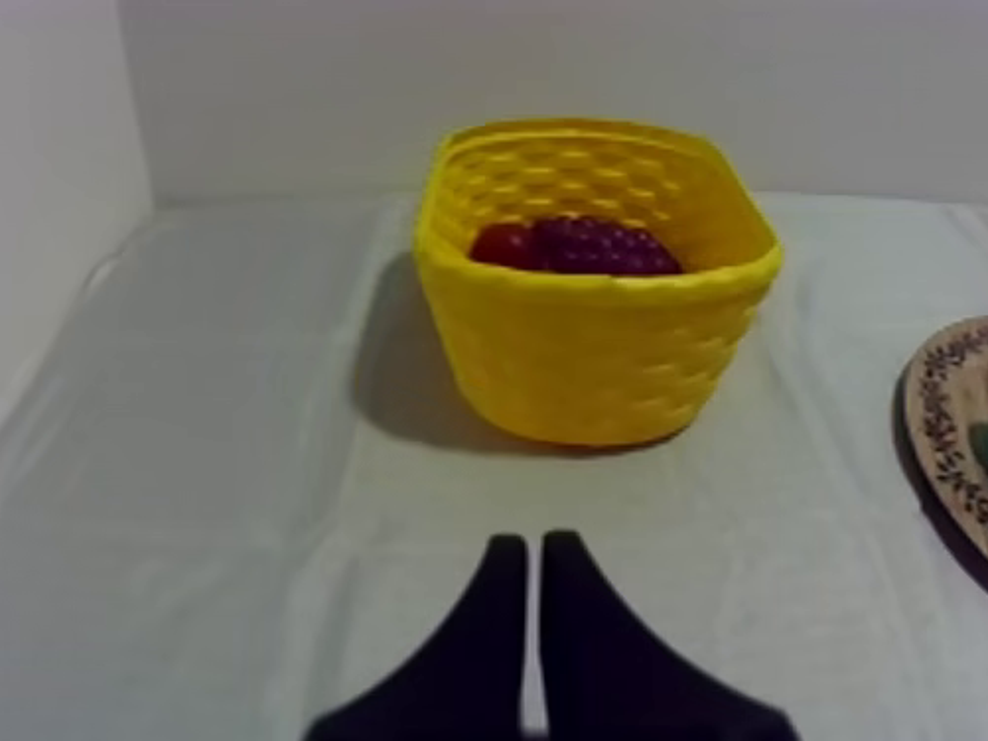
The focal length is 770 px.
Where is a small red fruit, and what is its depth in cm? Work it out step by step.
Pixel: (495, 243)
Edge pixels: (476, 239), (536, 249)
Apparent span = sqrt((536 - 476)**2 + (249 - 239)**2) = 61 px
Actual span ~ 4.3 cm
Depth = focal length * actual span / apparent span = 770 * 4.3 / 61 = 54.3 cm
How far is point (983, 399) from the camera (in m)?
0.44
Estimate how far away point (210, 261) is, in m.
0.62
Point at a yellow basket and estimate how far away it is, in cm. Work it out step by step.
Pixel: (588, 353)
Edge pixels: (423, 282), (770, 282)
Apparent span = 770 - 423 = 347 px
Actual span ~ 17.5 cm
Depth = focal length * actual span / apparent span = 770 * 17.5 / 347 = 38.8 cm
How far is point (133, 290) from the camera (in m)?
0.59
